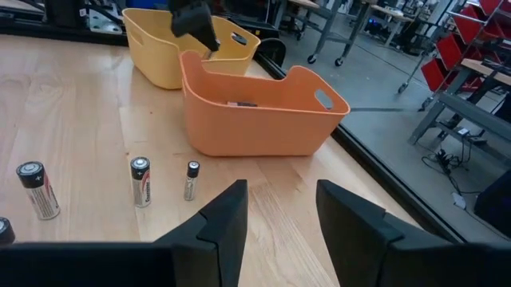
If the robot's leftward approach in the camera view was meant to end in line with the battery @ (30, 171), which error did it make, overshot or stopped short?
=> Stopped short
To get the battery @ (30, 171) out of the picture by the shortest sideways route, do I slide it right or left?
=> Left
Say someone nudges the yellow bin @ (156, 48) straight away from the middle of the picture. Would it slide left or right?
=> Left
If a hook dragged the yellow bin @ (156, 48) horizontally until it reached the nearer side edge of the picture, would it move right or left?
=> Left
